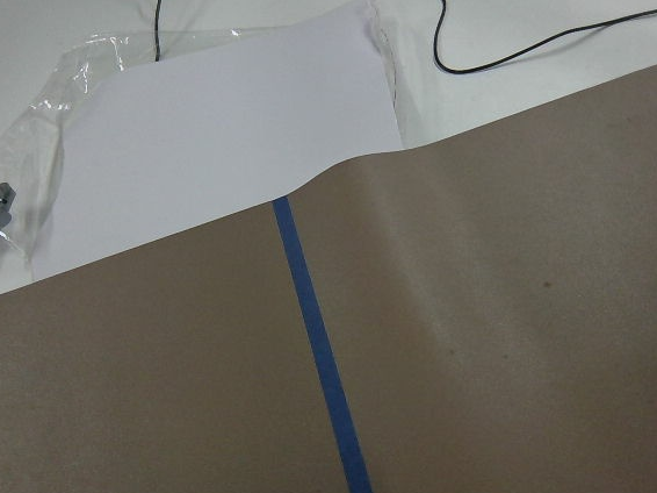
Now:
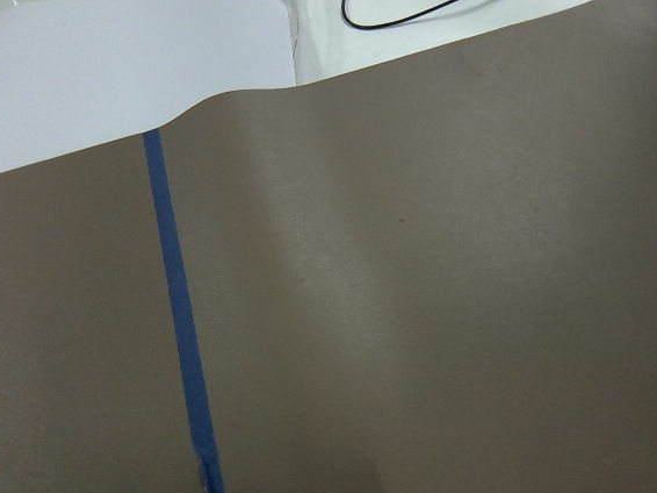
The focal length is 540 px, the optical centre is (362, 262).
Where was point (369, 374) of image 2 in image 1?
[534, 453]
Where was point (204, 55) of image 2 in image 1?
[305, 110]
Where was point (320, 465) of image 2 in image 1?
out of view
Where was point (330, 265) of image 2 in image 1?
[477, 334]
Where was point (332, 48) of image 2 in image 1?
[428, 94]
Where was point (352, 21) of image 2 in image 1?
[445, 66]
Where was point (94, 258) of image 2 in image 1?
[239, 330]
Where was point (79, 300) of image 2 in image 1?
[228, 373]
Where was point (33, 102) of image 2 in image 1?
[145, 164]
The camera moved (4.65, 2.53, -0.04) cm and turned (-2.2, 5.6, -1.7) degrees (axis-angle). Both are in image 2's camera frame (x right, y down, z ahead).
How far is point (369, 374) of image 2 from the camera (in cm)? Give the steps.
In image 1: (534, 453)
Lens distortion: small
Corrected for the turn = (534, 453) rotated by (2.2, -5.6, 1.7) degrees = (471, 430)
Disparity in x = 471 - 369 = 102 px
Pixels from centre = 471 - 362 = 109 px
Depth = (focal length × move right - pixels from centre × move ahead) / disparity = (540 × 4.65 - 109 × (-0.04)) / 102 = (2511 - (-4.36)) / 102 = 2515.36 / 102 = 24.7 cm
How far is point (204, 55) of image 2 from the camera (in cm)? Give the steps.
In image 1: (305, 110)
Lens distortion: small
Corrected for the turn = (305, 110) rotated by (2.2, -5.6, 1.7) degrees = (255, 82)
Disparity in x = 255 - 204 = 51 px
Pixels from centre = 255 - 362 = -107 px
Depth = (focal length × move right - pixels from centre × move ahead) / disparity = (540 × 4.65 - (-107) × (-0.04)) / 51 = (2511 - 4.28) / 51 = 2506.72 / 51 = 49.2 cm
